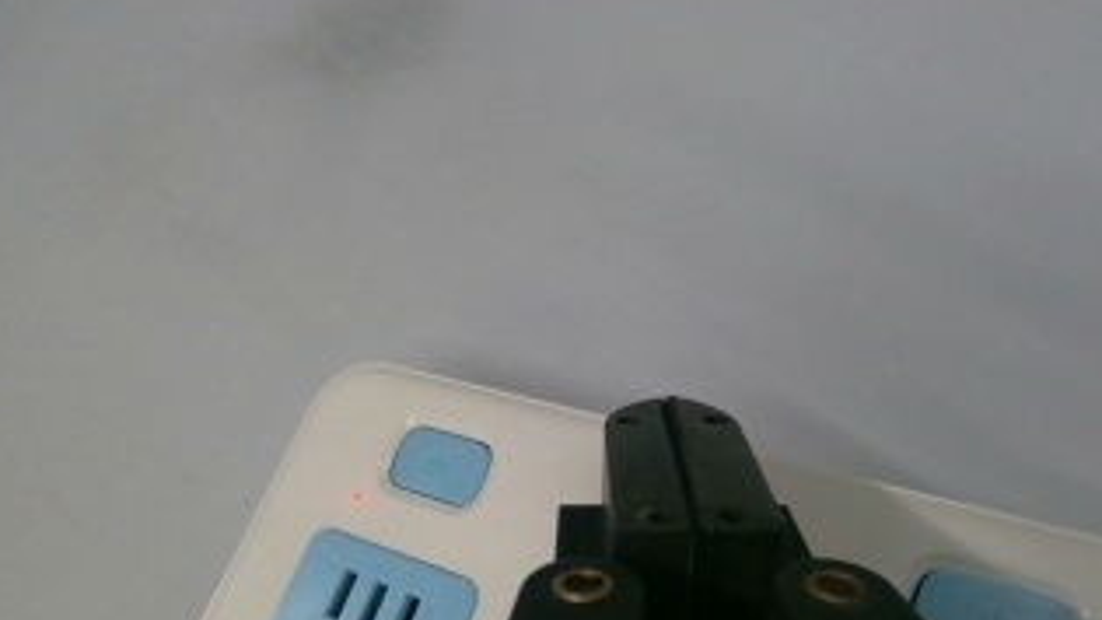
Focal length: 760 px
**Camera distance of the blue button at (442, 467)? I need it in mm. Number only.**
125

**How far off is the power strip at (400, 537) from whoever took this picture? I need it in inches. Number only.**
4.8

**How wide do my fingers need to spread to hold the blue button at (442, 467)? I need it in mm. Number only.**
11

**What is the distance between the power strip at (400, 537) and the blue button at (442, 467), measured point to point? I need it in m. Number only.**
0.013

